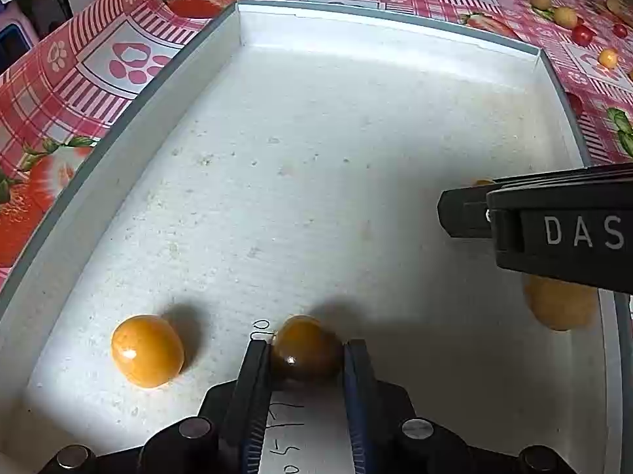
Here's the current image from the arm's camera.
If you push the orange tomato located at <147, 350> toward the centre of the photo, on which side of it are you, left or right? left
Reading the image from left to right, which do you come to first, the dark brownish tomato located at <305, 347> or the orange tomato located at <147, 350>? the orange tomato
